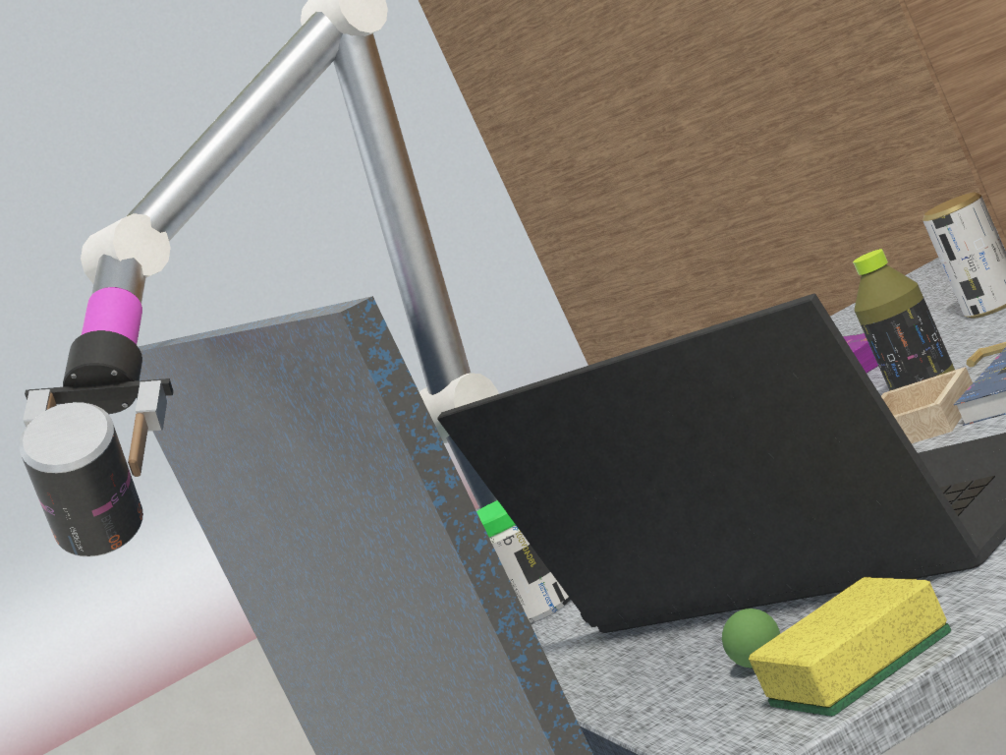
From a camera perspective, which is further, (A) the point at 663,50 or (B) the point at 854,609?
(A) the point at 663,50

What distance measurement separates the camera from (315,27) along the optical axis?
1677 mm

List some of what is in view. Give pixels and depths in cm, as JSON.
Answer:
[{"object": "can", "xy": [82, 479], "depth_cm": 138.3}, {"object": "sponge", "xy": [850, 645], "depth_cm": 109.3}]

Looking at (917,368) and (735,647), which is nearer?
(735,647)

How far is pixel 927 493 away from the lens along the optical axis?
3.917 feet

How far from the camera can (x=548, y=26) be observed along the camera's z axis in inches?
239.13

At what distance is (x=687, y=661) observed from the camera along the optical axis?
1.300 metres

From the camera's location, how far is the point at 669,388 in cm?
125.0

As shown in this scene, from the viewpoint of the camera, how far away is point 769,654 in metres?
1.125

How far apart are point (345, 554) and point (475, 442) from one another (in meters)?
0.147

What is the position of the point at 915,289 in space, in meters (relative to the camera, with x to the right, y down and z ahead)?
(0.390, -0.083, 1.699)

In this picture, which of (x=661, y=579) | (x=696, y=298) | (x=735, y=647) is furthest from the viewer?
(x=696, y=298)

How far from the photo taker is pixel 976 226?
189.3 cm

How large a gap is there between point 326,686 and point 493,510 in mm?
282

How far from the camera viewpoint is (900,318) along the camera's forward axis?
1.691 m

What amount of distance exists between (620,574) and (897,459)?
0.940 ft

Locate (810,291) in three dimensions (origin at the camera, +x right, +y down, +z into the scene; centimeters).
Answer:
(97.1, -27.1, 566.6)

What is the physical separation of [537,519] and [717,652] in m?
0.192
